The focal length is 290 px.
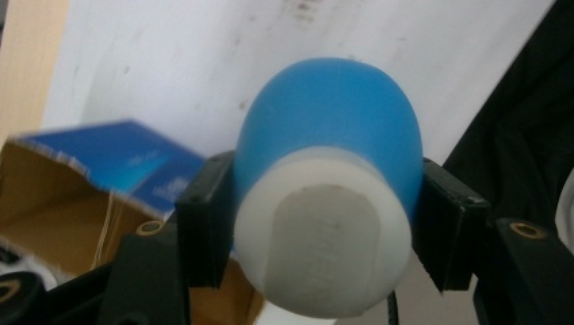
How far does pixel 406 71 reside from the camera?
1.123ft

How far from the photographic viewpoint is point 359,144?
0.073m

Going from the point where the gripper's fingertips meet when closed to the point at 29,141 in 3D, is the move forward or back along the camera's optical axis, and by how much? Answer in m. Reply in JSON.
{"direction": "forward", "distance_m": 0.138}

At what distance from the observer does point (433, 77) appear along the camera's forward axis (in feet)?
1.121

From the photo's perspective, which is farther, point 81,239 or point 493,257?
point 81,239

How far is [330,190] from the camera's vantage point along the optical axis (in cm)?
6.0

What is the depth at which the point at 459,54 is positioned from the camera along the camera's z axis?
33.2 cm

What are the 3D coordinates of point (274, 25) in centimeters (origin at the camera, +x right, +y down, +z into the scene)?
(-1.5, -16.1, 34.3)

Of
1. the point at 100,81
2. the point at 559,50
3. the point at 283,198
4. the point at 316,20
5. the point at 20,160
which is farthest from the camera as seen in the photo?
the point at 559,50

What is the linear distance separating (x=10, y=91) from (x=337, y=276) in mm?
549

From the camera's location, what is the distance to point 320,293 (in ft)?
0.217

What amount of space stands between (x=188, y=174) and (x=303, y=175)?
0.292m

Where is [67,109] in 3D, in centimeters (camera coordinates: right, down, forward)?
(-30.1, -7.3, 39.8)

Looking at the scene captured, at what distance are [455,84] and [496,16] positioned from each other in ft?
0.259

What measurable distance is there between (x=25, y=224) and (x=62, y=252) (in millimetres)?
51

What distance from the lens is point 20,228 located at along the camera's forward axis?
282mm

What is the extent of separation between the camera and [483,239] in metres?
0.072

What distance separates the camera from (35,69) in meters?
0.402

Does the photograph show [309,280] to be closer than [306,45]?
Yes

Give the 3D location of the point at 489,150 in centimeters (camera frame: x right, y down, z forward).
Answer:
(32.1, -1.9, 46.3)

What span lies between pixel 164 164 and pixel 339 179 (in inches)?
11.82

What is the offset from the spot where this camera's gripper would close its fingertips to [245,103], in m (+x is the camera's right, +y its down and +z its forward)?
(-0.062, -0.082, 0.257)

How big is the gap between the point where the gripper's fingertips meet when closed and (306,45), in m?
0.274

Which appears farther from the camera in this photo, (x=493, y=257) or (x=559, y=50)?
(x=559, y=50)

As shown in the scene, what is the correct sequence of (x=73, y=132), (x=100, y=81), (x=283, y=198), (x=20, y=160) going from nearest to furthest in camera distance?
(x=283, y=198)
(x=20, y=160)
(x=73, y=132)
(x=100, y=81)

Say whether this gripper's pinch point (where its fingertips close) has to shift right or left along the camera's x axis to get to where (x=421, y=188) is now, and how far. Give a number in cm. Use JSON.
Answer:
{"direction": "right", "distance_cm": 3.0}

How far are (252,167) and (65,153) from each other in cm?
25.4
